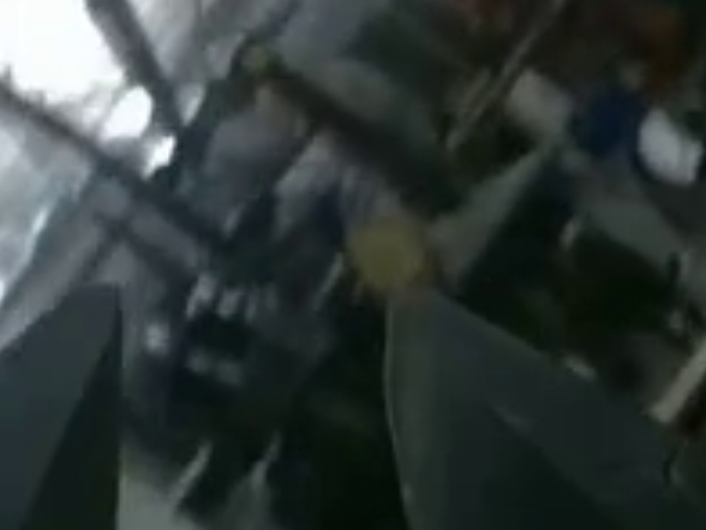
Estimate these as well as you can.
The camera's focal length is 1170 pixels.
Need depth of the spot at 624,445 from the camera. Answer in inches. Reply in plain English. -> The spot at 624,445 is at a depth of 3.1 inches.
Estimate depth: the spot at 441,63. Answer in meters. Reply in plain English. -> From the viewpoint of this photo, the spot at 441,63 is 5.023 meters away.
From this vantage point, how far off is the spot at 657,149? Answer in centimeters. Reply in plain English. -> The spot at 657,149 appears at a camera distance of 389.5 centimeters.
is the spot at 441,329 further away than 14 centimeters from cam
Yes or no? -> No.
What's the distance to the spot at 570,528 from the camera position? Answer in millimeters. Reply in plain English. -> The depth of the spot at 570,528 is 75 millimeters.
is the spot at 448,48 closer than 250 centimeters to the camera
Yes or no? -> No.
